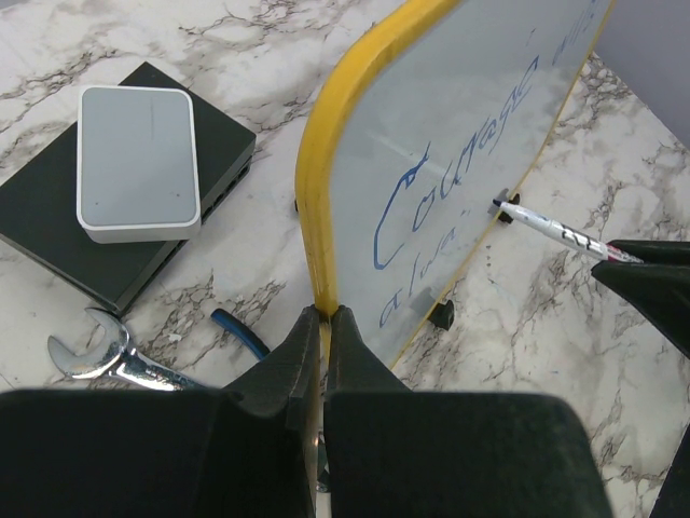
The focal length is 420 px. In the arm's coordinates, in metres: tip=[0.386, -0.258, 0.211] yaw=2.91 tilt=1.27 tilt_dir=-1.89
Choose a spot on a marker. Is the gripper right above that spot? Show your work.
Marker: pixel (552, 229)
Where the gripper would land: (329, 317)
Gap right in the picture ≈ 0.137 m
Gap up in the picture ≈ 0.069 m
Picture right, in the arm's axes = (cos(yaw), sin(yaw)) = (cos(2.91), sin(2.91)) = (-0.973, 0.230)
Picture up, in the arm's axes = (-sin(yaw), cos(yaw)) = (-0.230, -0.973)
Move = gap right × picture right + gap up × picture up = 0.137 × (-0.973, 0.230) + 0.069 × (-0.230, -0.973) = (-0.149, -0.036) m
New position = tip + move = (0.386, -0.258) + (-0.149, -0.036) = (0.237, -0.294) m
Distance to move = √((-0.149)² + (-0.036)²) = 0.153 m
Lined up (within 0.02 m)? 0.153 ≥ 0.02, so no
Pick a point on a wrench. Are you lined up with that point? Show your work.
Wrench: pixel (115, 358)
Where the gripper would land: (329, 317)
Gap right in the picture ≈ -0.105 m
Gap up in the picture ≈ 0.009 m (measured parallel to the ground, though from here the point appears below the landing spot)
Picture right, in the arm's axes = (cos(yaw), sin(yaw)) = (cos(2.91), sin(2.91)) = (-0.973, 0.230)
Picture up, in the arm's axes = (-sin(yaw), cos(yaw)) = (-0.230, -0.973)
Move = gap right × picture right + gap up × picture up = -0.105 × (-0.973, 0.230) + 0.009 × (-0.230, -0.973) = (0.100, -0.033) m
New position = tip + move = (0.386, -0.258) + (0.100, -0.033) = (0.486, -0.291) m
Distance to move = √(0.100² + (-0.033)²) = 0.105 m
Lined up (within 0.02 m)? 0.105 ≥ 0.02, so no
